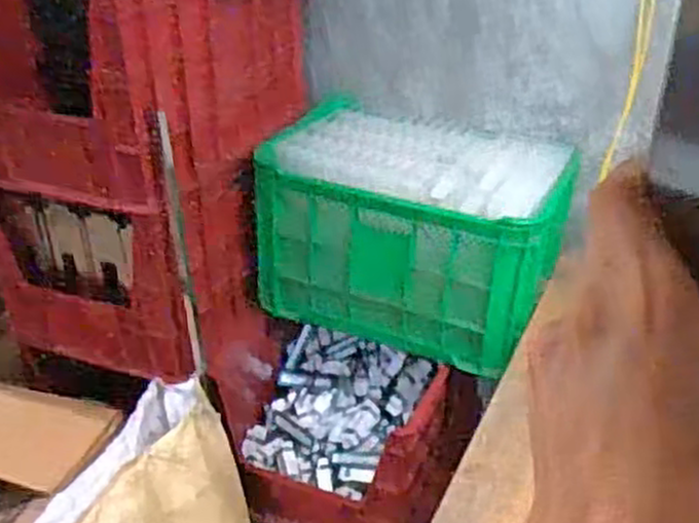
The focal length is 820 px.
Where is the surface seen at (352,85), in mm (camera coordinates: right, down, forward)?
(6, -335, 1616)

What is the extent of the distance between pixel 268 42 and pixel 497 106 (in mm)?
423

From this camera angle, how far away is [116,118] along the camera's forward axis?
1215mm

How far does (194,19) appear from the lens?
1.268m

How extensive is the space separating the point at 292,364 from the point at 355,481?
275 mm

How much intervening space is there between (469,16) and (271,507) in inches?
38.67

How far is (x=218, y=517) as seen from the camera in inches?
52.00

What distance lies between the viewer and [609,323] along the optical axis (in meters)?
0.278

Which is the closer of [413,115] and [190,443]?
[190,443]

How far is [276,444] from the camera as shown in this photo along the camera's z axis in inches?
61.58

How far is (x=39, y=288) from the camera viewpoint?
4.771 feet

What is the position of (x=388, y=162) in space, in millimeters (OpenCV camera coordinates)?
(68, -170, 1452)

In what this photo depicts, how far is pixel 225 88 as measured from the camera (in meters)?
1.378

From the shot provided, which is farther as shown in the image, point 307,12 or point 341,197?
point 307,12

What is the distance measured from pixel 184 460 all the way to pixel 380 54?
824 millimetres

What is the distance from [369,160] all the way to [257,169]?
0.640ft

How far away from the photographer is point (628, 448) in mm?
259

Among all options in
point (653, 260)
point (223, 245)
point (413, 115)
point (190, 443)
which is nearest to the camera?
point (653, 260)

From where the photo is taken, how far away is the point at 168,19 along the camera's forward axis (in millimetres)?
1214

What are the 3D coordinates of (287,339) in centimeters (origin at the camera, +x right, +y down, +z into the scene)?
(-12.7, 16.2, 167.6)

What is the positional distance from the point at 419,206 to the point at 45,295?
0.685 metres

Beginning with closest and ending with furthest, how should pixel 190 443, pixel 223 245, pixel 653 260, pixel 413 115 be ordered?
pixel 653 260 < pixel 190 443 < pixel 223 245 < pixel 413 115

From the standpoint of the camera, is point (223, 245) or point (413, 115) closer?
point (223, 245)
